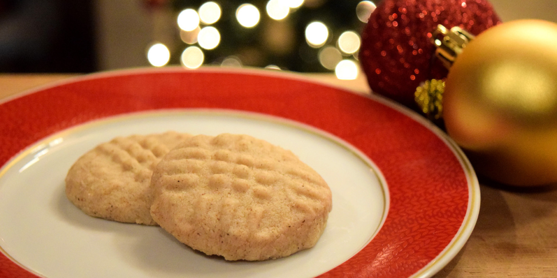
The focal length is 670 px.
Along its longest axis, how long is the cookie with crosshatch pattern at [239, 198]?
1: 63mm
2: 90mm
1: 63mm

